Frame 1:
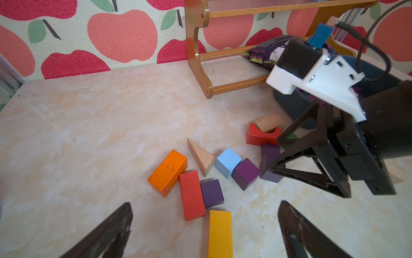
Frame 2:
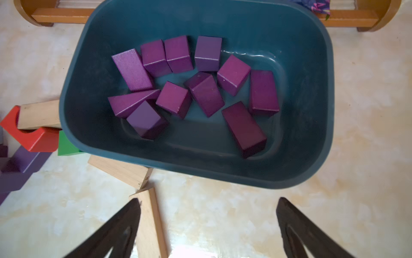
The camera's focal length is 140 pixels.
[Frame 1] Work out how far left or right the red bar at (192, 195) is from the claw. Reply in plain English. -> 1.6 centimeters to the left to line up with the red bar at (192, 195).
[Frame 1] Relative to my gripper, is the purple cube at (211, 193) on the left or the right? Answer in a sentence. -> The answer is right.
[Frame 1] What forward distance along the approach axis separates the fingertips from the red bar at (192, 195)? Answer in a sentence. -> That'd be 8.1 centimeters.
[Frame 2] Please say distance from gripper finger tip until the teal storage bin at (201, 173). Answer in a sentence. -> That's about 2.6 centimeters.
